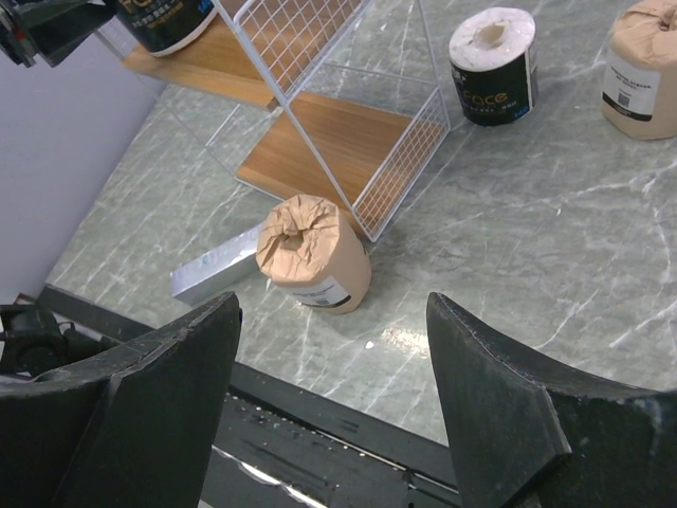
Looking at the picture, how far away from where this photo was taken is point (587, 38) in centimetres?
56.1

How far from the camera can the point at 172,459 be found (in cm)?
9.3

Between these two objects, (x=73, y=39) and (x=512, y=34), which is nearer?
(x=73, y=39)

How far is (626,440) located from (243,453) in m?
0.509

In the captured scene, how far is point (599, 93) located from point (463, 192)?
20.9 centimetres

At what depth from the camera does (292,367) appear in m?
0.511

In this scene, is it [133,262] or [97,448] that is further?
[133,262]

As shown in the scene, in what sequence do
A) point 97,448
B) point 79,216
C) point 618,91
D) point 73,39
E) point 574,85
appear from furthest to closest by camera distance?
point 79,216
point 574,85
point 618,91
point 73,39
point 97,448

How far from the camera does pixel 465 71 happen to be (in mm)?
490

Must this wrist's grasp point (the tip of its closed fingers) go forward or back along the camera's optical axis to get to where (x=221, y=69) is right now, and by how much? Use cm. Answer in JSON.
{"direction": "forward", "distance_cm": 24.4}

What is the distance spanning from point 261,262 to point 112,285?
40.7 cm

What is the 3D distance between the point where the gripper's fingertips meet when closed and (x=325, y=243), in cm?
28.5

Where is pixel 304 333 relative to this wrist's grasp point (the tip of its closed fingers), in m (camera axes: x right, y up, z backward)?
(-0.049, -0.085, -0.377)

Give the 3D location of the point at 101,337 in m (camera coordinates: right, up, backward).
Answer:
(-0.401, -0.139, -0.670)

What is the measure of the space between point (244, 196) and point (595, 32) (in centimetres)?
56.0

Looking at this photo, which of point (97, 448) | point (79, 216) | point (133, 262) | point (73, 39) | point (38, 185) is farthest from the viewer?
point (79, 216)

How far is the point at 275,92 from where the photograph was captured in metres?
0.331

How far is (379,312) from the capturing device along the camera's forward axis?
1.640ft

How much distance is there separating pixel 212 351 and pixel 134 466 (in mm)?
43

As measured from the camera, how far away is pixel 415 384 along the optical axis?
17.60 inches

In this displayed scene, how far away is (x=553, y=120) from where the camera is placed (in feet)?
1.724

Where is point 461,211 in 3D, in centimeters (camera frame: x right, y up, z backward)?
(14.3, 5.1, -51.8)

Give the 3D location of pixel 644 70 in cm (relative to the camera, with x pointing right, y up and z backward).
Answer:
(28.9, 17.6, -39.8)

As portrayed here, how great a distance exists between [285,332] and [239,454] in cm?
15.0

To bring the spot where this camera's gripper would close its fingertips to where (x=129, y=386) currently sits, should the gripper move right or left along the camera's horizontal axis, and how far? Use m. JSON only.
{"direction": "left", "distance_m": 0.034}

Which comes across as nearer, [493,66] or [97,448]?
[97,448]

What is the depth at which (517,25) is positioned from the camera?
1.559 feet
